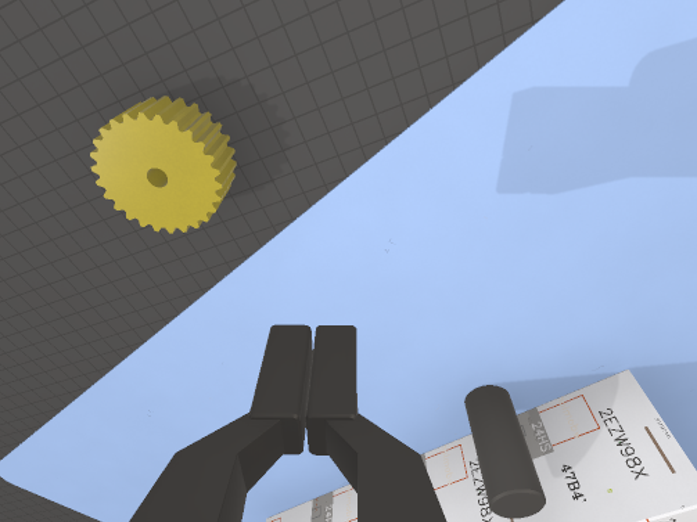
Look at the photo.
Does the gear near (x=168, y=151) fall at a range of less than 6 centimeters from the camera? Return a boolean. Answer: False
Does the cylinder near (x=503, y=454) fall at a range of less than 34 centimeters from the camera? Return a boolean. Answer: True
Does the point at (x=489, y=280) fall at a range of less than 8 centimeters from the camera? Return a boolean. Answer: False
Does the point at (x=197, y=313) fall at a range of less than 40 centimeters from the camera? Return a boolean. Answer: True
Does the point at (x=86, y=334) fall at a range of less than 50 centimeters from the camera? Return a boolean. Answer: True
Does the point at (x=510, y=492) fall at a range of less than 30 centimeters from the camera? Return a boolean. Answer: True
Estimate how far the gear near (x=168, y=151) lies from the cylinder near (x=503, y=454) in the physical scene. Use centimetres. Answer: 17.1 centimeters
